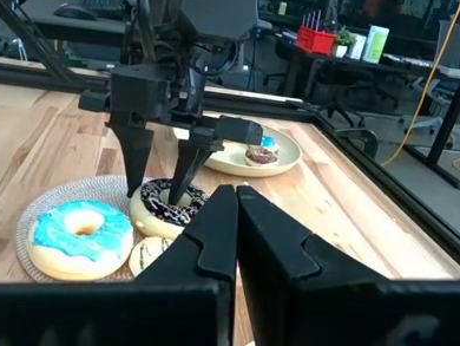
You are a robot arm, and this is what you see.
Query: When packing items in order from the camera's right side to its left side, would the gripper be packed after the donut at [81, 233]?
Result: no
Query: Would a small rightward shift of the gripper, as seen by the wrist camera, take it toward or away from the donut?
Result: away from
